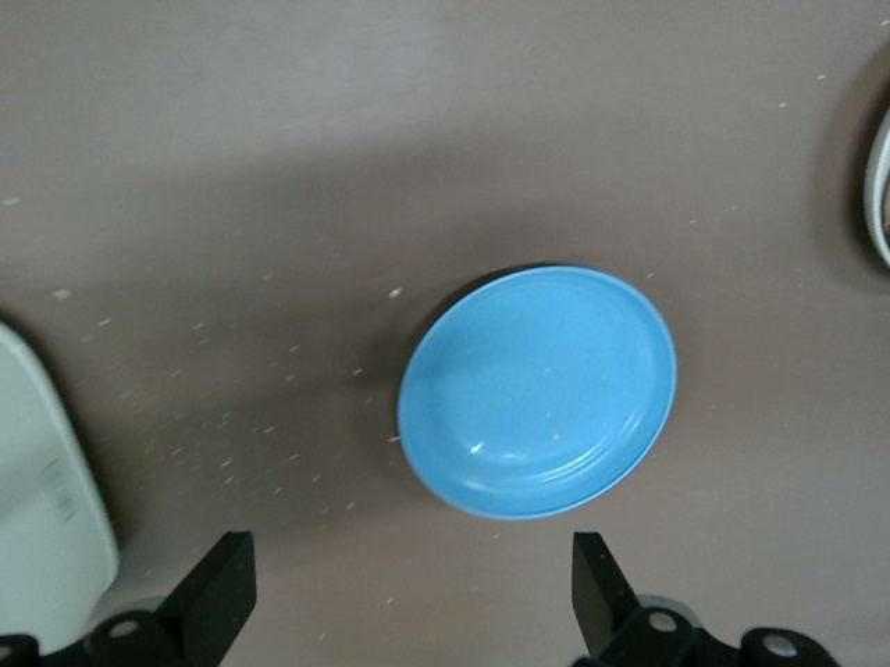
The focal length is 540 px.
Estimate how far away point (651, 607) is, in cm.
10.8
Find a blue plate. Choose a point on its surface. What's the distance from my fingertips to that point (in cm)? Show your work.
Where the fingertips would meet: pixel (415, 543), depth ≈ 16.4 cm
Blue plate: pixel (536, 396), depth ≈ 39.6 cm
Forward = object depth - fingertip depth = 39.6 - 16.4 = 23.2 cm
Right of the fingertips ≈ 7.4 cm
Down from the fingertips ≈ -2.0 cm
Straight-line distance = √(forward² + right² + down²) = √(23.2² + 7.4² + (-2.0)²) = 24.4 cm
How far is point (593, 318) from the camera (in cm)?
37.6
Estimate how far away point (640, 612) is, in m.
0.11
